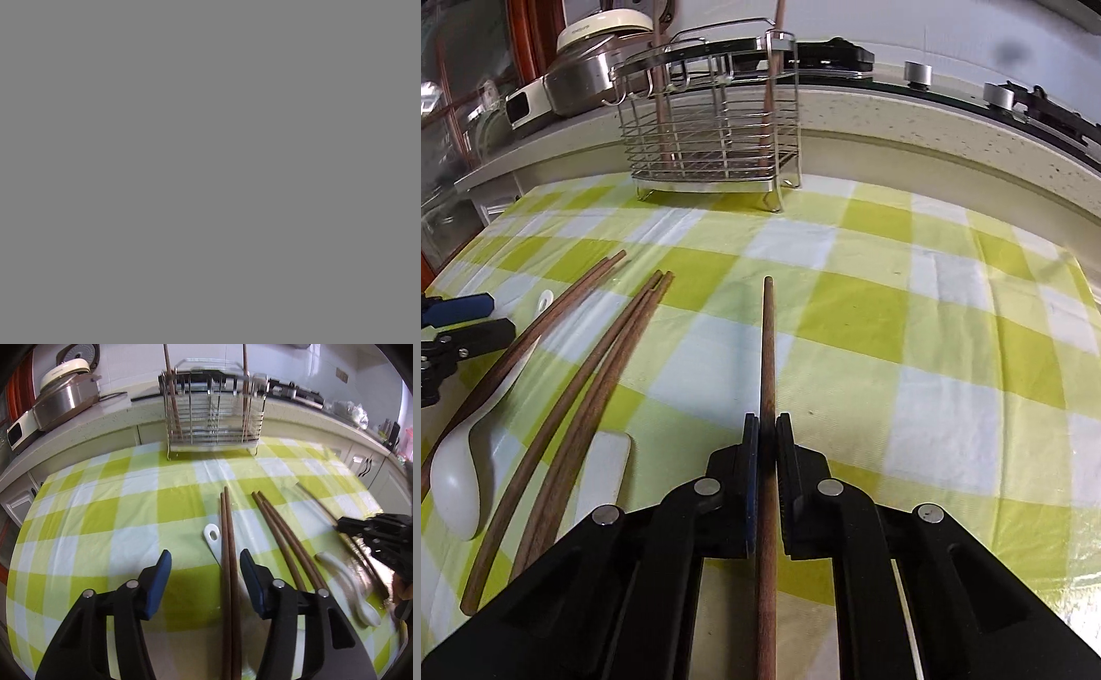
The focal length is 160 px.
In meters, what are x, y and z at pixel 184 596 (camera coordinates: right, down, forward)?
(-0.018, 0.071, 0.125)

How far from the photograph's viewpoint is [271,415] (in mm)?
276

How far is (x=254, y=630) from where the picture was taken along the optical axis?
10.4cm

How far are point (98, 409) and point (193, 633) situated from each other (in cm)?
55.6

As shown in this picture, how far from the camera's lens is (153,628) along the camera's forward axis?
10.4 cm

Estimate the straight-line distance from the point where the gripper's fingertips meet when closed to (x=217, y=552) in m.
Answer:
0.02

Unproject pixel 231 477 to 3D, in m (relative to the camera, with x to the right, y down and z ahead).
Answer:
(0.038, -0.054, 0.229)

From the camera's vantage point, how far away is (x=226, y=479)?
22.6 centimetres

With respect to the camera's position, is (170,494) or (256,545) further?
(170,494)

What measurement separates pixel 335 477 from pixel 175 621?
37.3 centimetres

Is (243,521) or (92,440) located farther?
(92,440)

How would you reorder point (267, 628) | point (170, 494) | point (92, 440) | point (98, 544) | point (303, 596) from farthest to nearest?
point (92, 440), point (170, 494), point (98, 544), point (267, 628), point (303, 596)

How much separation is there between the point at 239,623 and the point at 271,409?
36.8 cm

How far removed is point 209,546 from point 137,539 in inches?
3.06

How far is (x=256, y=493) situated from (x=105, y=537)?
0.20 m

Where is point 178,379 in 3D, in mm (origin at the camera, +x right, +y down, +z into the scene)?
(-37, -178, 152)

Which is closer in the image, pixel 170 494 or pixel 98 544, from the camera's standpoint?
pixel 98 544

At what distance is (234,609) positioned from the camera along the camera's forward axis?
0.372 feet

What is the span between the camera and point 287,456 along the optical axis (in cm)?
28.5

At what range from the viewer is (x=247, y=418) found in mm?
220

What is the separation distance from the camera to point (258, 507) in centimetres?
19.2

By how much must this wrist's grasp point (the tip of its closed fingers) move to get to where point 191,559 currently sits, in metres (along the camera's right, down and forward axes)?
(-0.013, 0.009, 0.018)

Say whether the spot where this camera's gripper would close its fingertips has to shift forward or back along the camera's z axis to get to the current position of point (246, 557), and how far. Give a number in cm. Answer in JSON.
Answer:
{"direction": "back", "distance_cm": 2.7}

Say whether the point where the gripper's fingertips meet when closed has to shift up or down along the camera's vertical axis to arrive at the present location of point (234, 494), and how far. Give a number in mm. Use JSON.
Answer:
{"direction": "up", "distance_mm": 60}

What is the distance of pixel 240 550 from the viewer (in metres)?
0.15

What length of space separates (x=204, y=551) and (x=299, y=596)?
10.1 cm

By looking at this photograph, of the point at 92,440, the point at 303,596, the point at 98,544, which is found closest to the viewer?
the point at 303,596
